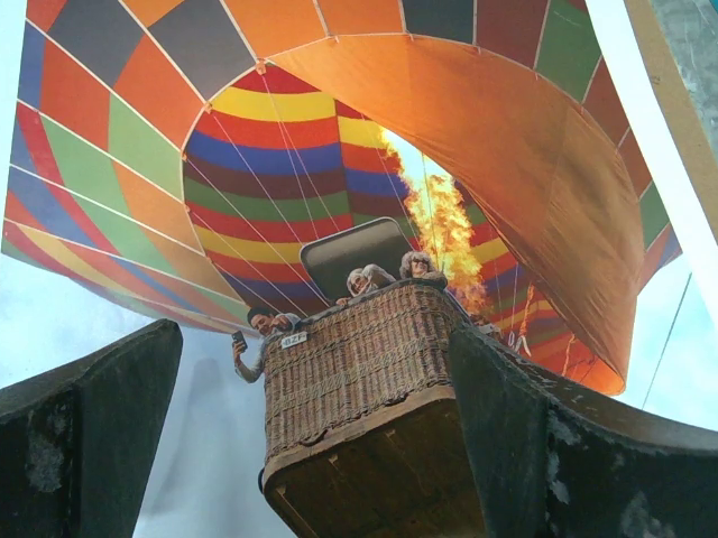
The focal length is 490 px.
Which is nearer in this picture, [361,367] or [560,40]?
[361,367]

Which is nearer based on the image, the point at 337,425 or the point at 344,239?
the point at 337,425

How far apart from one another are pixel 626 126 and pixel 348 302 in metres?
0.16

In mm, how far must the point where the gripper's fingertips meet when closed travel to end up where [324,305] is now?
31

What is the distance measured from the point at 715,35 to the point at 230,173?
0.27 meters

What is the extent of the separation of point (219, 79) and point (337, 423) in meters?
0.15

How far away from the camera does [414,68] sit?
225mm

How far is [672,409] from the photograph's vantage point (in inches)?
7.12

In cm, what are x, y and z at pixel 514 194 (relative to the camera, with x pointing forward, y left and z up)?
(20.7, -6.5, 3.1)

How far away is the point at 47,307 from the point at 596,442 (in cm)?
17.6

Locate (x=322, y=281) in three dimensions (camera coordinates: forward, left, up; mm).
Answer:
(183, 14, -5)

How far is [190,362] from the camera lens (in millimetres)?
166

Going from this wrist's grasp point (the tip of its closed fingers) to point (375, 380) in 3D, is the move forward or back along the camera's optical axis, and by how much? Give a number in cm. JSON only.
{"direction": "forward", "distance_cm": 2.2}

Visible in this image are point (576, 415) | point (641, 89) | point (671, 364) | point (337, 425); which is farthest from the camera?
point (641, 89)

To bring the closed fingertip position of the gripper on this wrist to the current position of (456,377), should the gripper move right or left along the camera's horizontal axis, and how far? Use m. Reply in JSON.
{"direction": "right", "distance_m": 0.042}

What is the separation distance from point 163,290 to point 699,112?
263mm

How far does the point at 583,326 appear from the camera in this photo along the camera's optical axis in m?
0.19

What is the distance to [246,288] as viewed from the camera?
17.8cm

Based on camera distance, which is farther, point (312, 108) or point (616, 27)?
point (616, 27)

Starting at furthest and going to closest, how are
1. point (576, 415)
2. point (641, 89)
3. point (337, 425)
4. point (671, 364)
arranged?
point (641, 89)
point (671, 364)
point (337, 425)
point (576, 415)

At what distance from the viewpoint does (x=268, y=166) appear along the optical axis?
19.8 centimetres

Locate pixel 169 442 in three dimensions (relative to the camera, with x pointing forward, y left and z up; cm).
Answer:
(15.6, 6.3, -5.7)

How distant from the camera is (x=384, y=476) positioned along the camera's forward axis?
0.16 m

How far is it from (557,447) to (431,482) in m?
0.09

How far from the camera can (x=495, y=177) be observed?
209mm

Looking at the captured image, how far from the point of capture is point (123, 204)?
185mm

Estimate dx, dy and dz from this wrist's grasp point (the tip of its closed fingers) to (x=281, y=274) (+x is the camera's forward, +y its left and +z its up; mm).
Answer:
(33, 15, 16)
